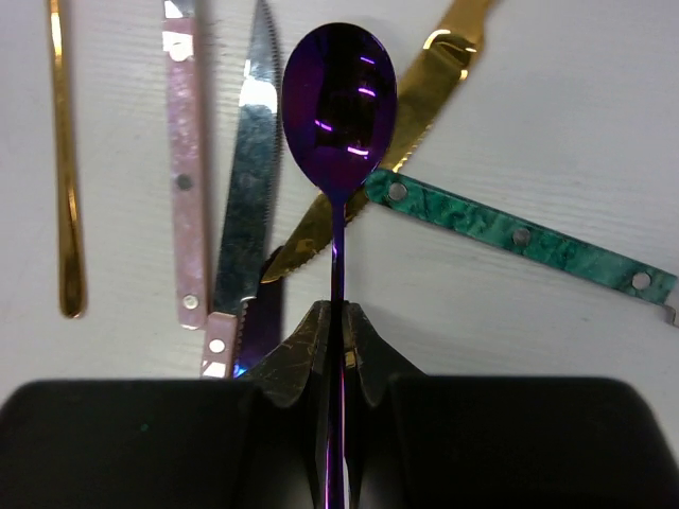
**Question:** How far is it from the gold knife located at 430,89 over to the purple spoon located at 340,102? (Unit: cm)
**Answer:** 3.7

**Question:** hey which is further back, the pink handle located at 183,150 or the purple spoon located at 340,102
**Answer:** pink handle

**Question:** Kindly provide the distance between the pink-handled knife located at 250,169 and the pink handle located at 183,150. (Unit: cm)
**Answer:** 2.7

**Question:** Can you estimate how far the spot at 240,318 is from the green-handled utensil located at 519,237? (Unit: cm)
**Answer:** 11.1

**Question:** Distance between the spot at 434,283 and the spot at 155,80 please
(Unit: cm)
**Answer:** 13.2

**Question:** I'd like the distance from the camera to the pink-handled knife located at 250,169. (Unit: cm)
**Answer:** 15.8

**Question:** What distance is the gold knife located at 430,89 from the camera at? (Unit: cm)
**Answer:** 15.0

